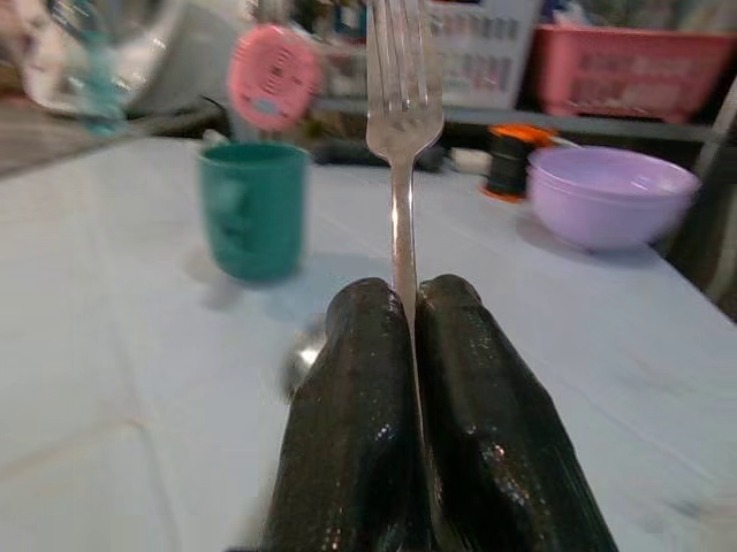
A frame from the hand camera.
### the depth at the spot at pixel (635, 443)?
The z-distance from the camera to the spot at pixel (635, 443) is 233 millimetres.

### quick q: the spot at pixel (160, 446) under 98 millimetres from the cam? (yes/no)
No

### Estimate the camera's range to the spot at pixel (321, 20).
Relative to the camera, the spot at pixel (321, 20) sits at a depth of 847 millimetres.

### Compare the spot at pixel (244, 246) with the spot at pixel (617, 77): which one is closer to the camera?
Of the spot at pixel (244, 246) and the spot at pixel (617, 77), the camera is closer to the spot at pixel (244, 246).

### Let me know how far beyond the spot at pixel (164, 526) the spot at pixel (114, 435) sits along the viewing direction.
Relative to the camera, the spot at pixel (114, 435) is deeper than the spot at pixel (164, 526) by 37 millimetres.

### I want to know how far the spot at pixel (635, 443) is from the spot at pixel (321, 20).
The actual distance between the spot at pixel (635, 443) and the spot at pixel (321, 20) is close to 849 millimetres.

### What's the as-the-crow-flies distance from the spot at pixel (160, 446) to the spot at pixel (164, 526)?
Going straight from the spot at pixel (160, 446) to the spot at pixel (164, 526) covers 41 millimetres.

